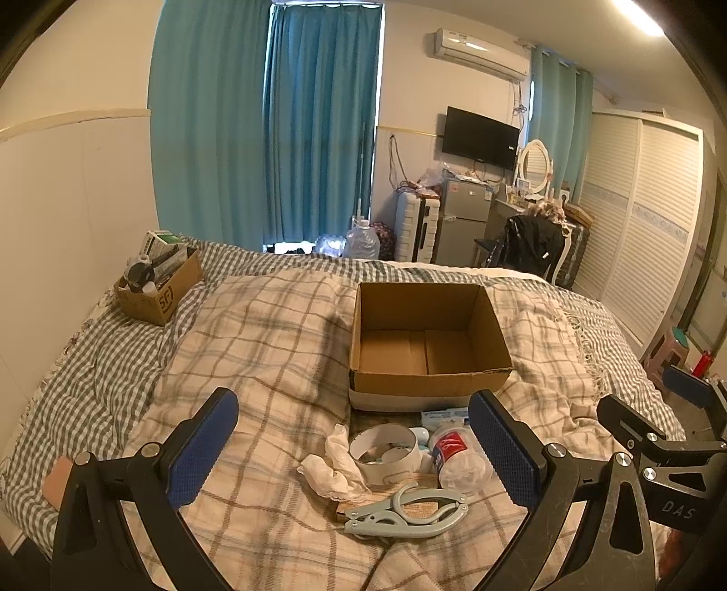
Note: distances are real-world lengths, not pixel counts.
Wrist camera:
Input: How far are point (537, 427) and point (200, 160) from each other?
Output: Approximately 155.0 centimetres.
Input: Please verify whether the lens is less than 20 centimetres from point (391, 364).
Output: No.
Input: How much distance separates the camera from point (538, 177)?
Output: 201.5 centimetres or so.
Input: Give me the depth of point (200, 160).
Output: I'd say 106.8 centimetres.
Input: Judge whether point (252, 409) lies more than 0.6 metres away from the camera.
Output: No.
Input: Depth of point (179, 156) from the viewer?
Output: Around 88.1 centimetres.
